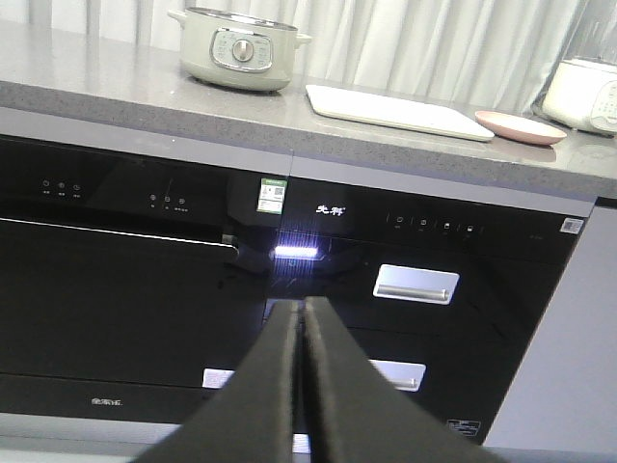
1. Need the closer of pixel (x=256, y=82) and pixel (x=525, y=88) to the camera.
pixel (x=256, y=82)
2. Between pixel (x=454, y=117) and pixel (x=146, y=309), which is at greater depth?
pixel (x=454, y=117)
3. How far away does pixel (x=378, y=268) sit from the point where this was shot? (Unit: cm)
92.9
